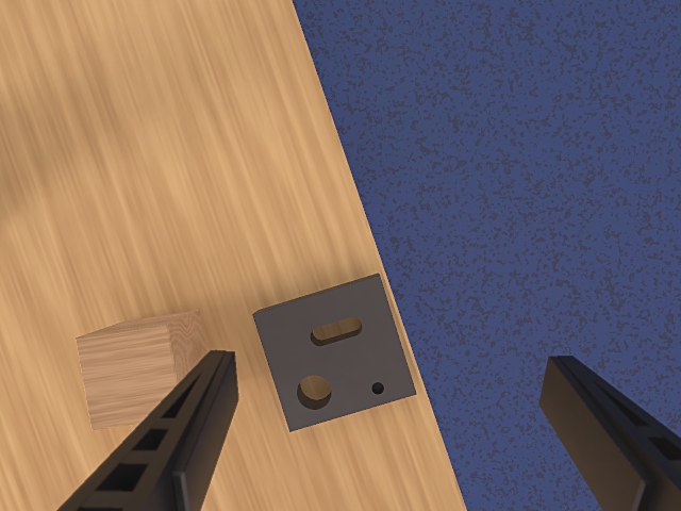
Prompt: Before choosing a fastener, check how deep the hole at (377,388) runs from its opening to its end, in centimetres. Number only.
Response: 1.0

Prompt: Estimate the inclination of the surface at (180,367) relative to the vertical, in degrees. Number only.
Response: 1

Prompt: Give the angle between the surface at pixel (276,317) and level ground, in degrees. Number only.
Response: 0

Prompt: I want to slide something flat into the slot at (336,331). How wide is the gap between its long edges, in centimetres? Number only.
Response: 1.2

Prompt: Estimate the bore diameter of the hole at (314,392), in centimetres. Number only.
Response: 2.2

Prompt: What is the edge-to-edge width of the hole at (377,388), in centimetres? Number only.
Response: 0.8

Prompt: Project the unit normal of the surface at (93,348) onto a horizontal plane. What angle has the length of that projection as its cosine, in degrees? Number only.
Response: 90

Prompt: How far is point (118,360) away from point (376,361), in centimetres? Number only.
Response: 14.8

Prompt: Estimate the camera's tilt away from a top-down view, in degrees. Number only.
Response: 2

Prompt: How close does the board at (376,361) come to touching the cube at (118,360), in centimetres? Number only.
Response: 3.8

